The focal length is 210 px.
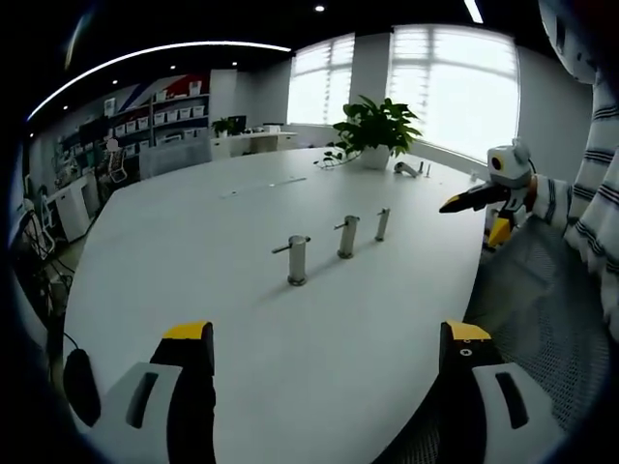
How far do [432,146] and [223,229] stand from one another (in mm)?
2428

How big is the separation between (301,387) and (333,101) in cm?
361.0

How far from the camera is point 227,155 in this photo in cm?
246.9

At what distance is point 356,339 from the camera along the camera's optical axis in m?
0.196

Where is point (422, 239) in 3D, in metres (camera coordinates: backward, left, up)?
(-0.388, -0.203, -0.006)

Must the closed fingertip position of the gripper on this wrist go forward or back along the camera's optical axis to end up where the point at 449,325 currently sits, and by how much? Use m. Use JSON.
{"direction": "back", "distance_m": 0.022}

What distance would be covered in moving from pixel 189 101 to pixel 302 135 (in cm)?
287.2

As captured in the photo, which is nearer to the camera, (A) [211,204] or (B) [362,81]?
(A) [211,204]

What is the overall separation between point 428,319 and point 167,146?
122.3cm

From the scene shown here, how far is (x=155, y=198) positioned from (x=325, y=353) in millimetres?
661

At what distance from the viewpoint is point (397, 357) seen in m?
0.177

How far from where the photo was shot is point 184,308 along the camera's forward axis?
198mm

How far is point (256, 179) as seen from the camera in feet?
2.108

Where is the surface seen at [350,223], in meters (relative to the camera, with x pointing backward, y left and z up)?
(-0.287, -0.038, 0.018)

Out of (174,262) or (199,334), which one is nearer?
(199,334)

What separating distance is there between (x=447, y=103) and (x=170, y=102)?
5.114 meters

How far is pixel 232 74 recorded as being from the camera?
3.462m

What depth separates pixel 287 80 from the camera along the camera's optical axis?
130.82 inches

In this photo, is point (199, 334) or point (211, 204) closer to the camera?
point (199, 334)

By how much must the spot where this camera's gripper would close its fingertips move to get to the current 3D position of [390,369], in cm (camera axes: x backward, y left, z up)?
(-4.9, -6.3, -7.4)

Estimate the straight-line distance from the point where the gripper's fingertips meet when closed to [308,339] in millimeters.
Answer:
93

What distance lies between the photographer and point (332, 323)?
0.699 feet

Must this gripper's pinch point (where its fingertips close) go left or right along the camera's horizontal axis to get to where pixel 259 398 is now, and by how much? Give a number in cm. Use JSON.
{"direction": "left", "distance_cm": 5.9}

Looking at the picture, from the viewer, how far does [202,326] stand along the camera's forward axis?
88 millimetres

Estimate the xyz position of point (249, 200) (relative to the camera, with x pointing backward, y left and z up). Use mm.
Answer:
(-486, 186, 90)

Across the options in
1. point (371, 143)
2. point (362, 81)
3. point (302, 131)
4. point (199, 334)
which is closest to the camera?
point (199, 334)

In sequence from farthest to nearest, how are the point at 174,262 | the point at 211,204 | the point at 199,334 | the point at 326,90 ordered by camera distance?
the point at 326,90, the point at 211,204, the point at 174,262, the point at 199,334
